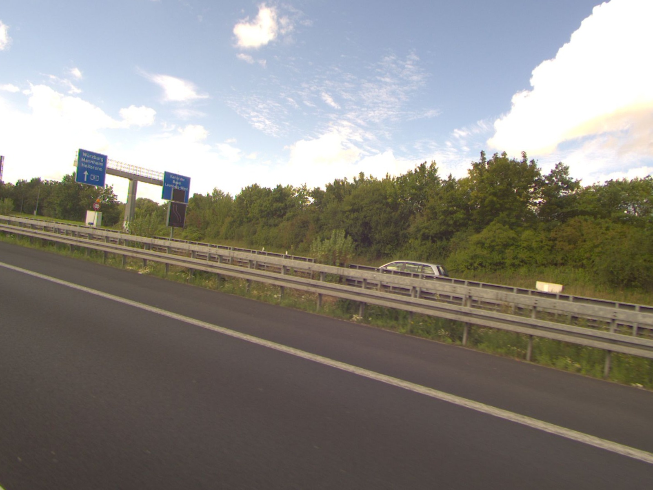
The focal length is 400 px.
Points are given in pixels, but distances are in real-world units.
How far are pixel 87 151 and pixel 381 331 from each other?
4716 cm

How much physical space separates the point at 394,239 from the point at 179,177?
30116 millimetres

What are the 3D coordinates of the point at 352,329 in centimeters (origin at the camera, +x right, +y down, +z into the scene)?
(56, 169, 835)

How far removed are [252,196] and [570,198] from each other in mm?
52006

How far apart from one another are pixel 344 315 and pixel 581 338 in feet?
18.0

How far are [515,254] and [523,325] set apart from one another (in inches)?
1175

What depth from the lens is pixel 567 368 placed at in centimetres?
743

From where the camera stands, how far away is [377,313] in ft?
33.9

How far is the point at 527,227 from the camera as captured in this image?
3575 cm

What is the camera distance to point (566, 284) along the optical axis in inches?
1225

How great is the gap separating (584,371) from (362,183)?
48.0 meters

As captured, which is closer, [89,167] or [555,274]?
[555,274]

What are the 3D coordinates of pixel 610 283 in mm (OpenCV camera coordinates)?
(21129, 2721, 28747)

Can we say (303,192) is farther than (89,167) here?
Yes

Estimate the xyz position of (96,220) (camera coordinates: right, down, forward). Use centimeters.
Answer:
(-2954, -295, 5368)

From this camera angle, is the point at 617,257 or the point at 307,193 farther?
the point at 307,193

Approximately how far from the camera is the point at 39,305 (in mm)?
6976

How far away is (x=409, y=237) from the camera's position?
43550 mm

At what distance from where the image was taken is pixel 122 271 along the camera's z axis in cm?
1383

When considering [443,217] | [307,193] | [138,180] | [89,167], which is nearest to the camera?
[443,217]

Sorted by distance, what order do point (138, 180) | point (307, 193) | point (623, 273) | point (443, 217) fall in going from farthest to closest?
point (307, 193) → point (138, 180) → point (443, 217) → point (623, 273)

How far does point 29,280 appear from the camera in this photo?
9.61m

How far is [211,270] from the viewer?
503 inches
